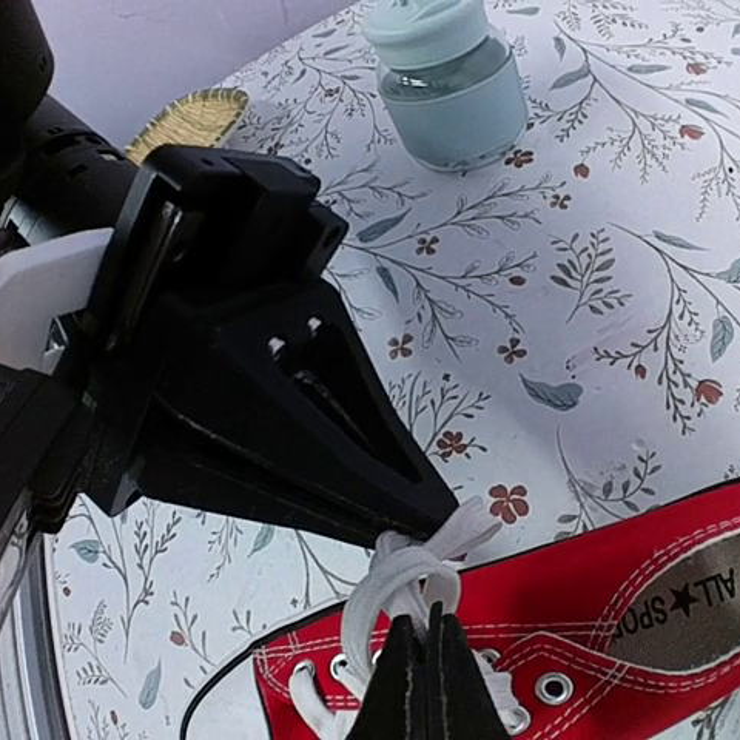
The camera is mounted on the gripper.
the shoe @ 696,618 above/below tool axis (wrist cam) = 1.8 inches down.
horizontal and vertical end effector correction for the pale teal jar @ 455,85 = 0.7 inches to the right, then 4.5 inches up.
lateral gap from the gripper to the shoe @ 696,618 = 3.5 inches to the right.
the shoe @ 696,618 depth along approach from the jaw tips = 1.2 inches.
